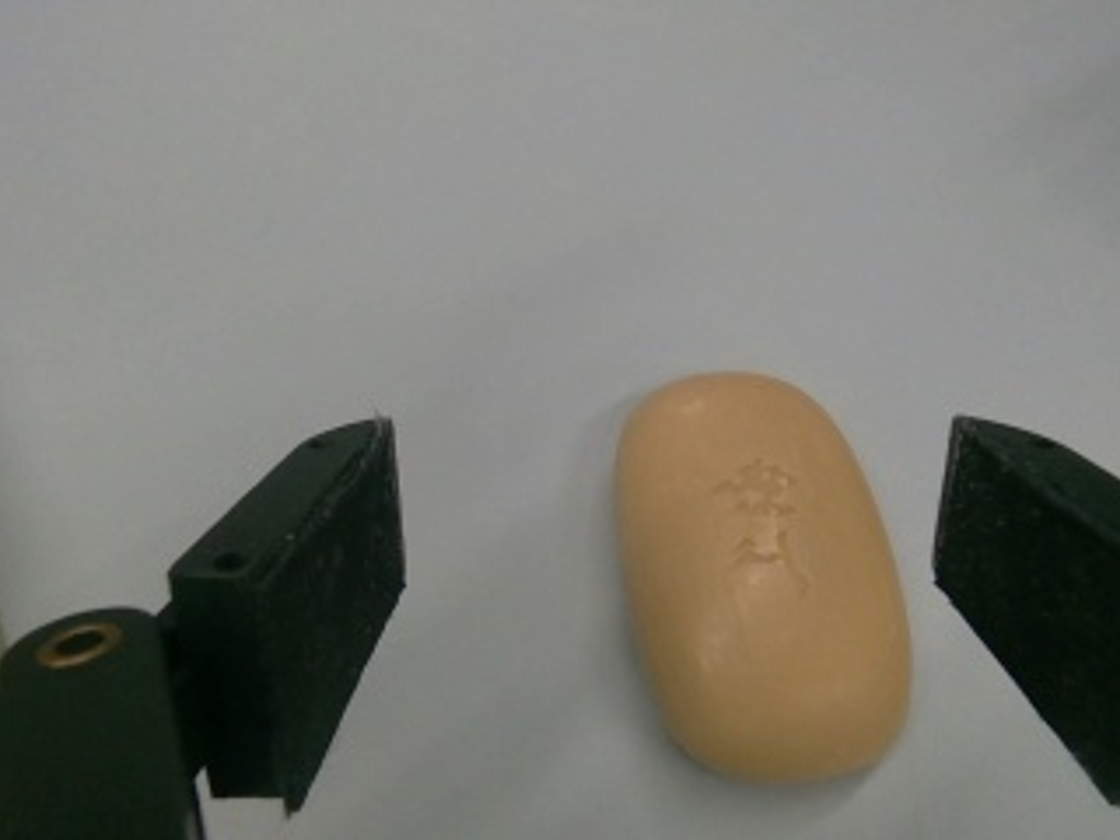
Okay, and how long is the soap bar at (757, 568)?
9 cm
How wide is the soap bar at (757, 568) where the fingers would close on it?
5 cm
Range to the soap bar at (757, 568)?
15 cm
